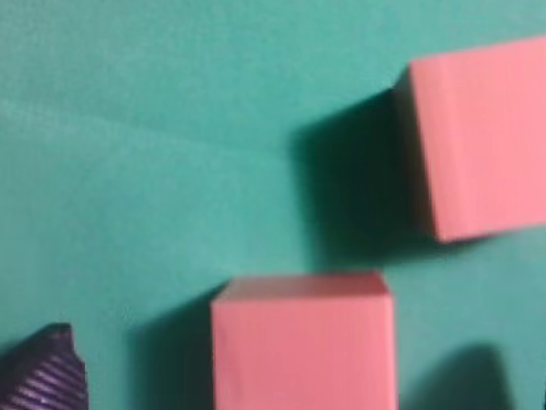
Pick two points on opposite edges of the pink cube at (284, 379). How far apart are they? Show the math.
True span ≈ 2.9 cm
Edges: (214, 382), (393, 375)
Span in the image = √((393 - 214)² + (382 - 375)²) = 179 px
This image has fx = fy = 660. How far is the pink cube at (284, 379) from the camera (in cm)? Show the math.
Distance = focal length · true span / span in the image = 660 · 2.9 / 179 = 10.7 cm
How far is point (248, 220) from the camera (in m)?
0.139
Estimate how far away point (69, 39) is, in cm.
14.1
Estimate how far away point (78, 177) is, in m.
0.141
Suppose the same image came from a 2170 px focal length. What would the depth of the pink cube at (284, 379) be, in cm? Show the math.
Distance = focal length · true span / span in the image = 2170 · 2.9 / 179 = 35.2 cm
